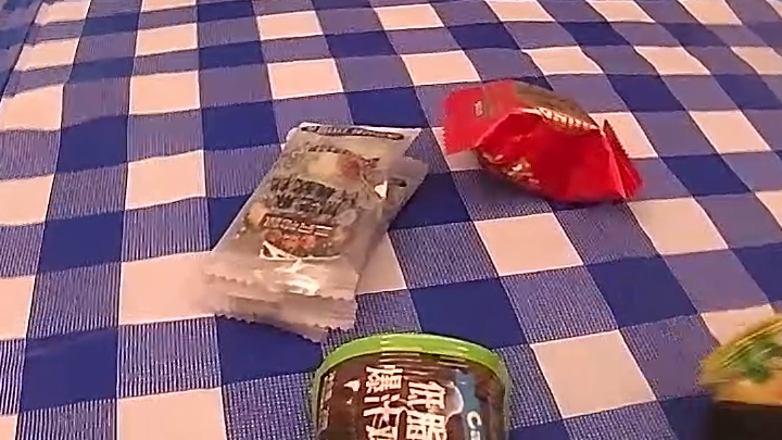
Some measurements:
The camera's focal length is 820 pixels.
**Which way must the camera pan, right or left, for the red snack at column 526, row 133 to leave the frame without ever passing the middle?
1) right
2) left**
2) left

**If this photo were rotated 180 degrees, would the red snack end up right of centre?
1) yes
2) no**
2) no

